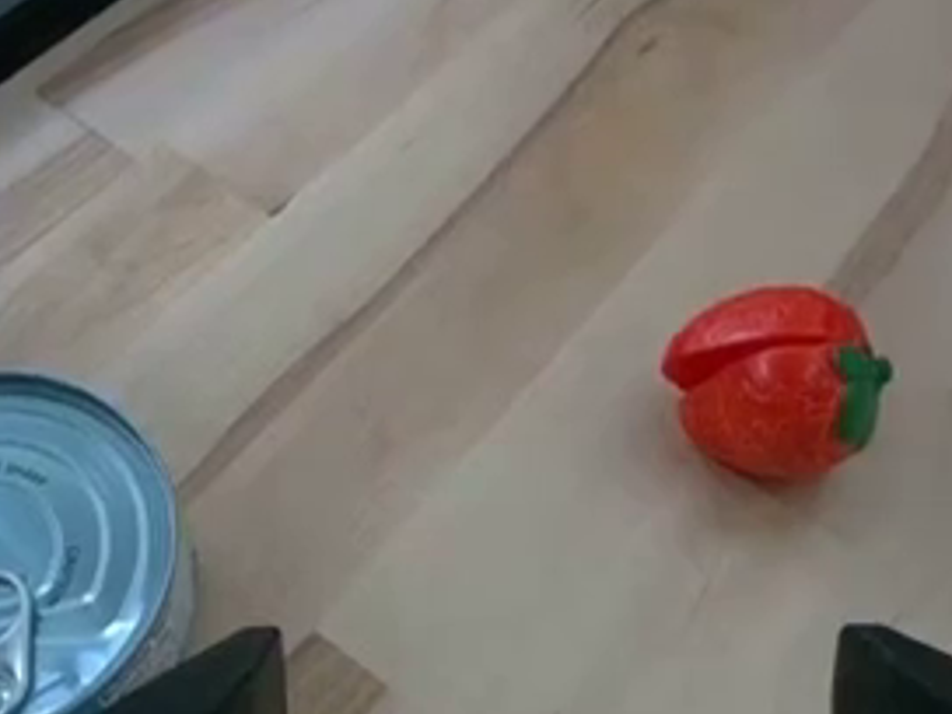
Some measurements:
[INFO] the small red tomato at pixel column 778, row 372 width across: 5 centimetres.
